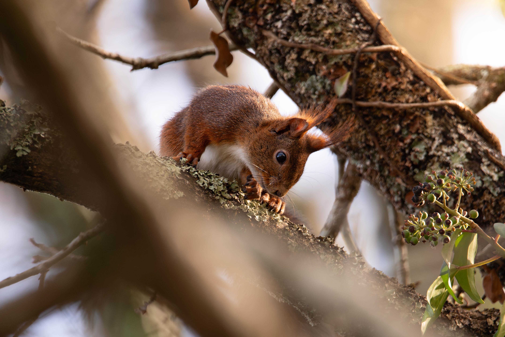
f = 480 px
**Question:** Planning a pinch grasp on the ivy berry cluster: how wide is it?
[1] 127 millimetres
[2] 276 millimetres
[3] 602 millimetres
[4] 58 millimetres
**Answer:** [4] 58 millimetres

**Question:** please estimate depth for the green leaf at [466, 259]
[1] 879 millimetres
[2] 414 millimetres
[3] 603 millimetres
**Answer:** [2] 414 millimetres

